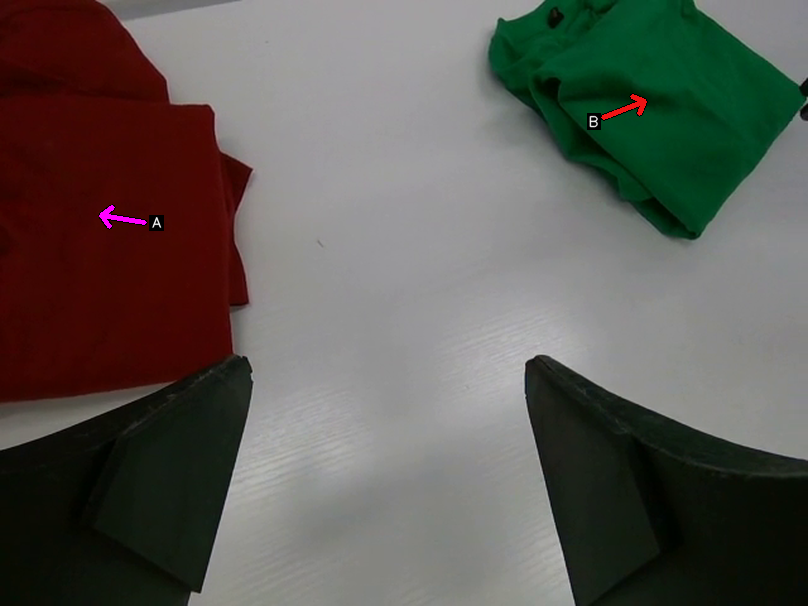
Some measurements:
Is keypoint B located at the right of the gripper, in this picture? Yes.
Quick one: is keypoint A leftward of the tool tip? Yes.
